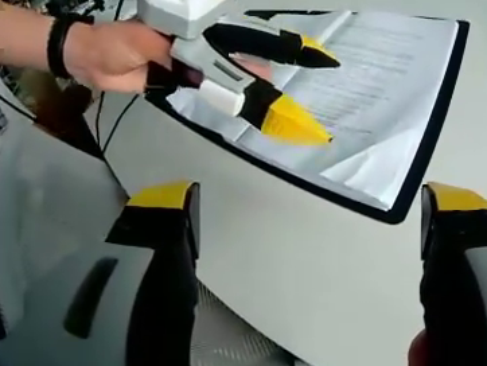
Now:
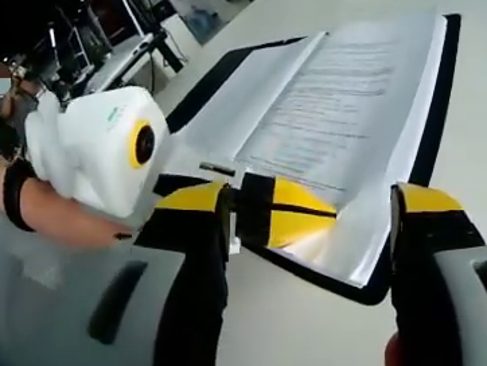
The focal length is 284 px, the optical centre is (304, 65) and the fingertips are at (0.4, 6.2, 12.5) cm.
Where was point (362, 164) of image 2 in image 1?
[388, 119]
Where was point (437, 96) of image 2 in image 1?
[445, 83]
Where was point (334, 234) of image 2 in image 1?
[365, 167]
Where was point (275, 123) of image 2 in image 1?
[309, 79]
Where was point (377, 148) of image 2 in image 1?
[399, 110]
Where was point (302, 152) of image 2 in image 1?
[335, 105]
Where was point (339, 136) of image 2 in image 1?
[368, 96]
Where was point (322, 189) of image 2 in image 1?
[353, 132]
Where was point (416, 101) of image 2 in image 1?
[431, 83]
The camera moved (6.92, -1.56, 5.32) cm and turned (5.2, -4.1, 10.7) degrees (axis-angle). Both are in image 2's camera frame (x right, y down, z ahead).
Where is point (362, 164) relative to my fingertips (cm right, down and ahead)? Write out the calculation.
Same point in image 1: (388, 119)
Lens distortion: small
Corrected for the turn = (388, 119) rotated by (-5.2, 4.1, -10.7) degrees = (424, 128)
Parallax in x = 424 - 362 = 62 px
Pixels from centre = 424 - 304 = 120 px
Depth = (focal length * move right - pixels from centre * move ahead) / parallax = (284 * 6.92 - 120 * 5.32) / 62 = (1965.28 - 638.4) / 62 = 1326.88 / 62 = 21.4 cm
Right of the camera: about 4.6 cm
Down from the camera: about 8.0 cm
Offset = (right, down, depth) - fingertips = (4.6, 8.0, 21.4) - (0.4, 6.2, 12.5) = (4.2, 1.8, 8.9) cm
Would the fingertips close on that exact spot? no
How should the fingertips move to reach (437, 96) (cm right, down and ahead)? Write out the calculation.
Same point in image 1: (445, 83)
Lens distortion: too large to triangulate
Depth by eye: about 23.2 cm
Right of the camera: about 11.8 cm
Down from the camera: about 2.8 cm
Offset = (right, down, depth) - fingertips = (11.8, 2.8, 23.2) - (0.4, 6.2, 12.5) = (11.4, -3.4, 10.7) cm
Would the fingertips close on that exact spot? no
